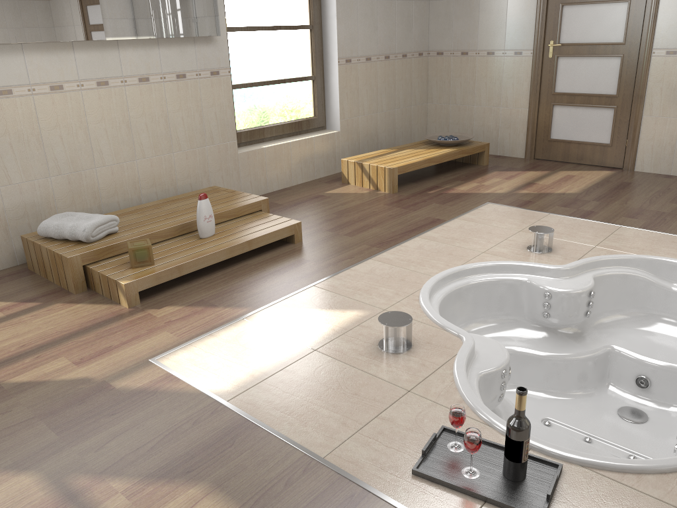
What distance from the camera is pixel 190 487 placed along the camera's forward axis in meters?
1.82

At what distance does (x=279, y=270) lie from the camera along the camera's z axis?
11.3 feet

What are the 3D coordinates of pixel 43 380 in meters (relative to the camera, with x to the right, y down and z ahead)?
(-1.21, 0.52, 2.42)

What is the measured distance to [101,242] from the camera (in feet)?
11.1

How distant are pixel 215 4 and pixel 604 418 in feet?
12.1

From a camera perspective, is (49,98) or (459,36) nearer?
(49,98)

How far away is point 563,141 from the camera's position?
5790 mm

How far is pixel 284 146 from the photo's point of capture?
5.17 m

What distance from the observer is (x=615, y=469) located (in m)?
1.82

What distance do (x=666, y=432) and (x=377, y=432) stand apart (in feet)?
5.88

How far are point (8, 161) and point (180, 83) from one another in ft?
4.32

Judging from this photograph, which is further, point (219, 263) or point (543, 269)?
point (219, 263)

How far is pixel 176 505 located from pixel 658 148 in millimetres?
5120

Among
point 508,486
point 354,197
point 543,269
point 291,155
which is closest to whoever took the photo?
point 508,486

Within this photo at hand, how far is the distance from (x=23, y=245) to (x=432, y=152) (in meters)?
3.49

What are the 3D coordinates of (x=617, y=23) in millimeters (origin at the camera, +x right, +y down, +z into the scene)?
(2476, -2043, 5198)

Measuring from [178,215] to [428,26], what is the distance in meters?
3.94

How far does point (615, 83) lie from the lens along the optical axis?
535 centimetres

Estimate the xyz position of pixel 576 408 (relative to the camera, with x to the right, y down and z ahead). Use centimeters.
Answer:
(128, 83, 316)

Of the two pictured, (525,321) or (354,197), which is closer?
(525,321)

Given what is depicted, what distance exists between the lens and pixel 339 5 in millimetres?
5306

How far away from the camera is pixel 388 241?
3.85 m

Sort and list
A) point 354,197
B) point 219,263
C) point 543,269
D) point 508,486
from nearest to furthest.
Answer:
point 508,486
point 543,269
point 219,263
point 354,197
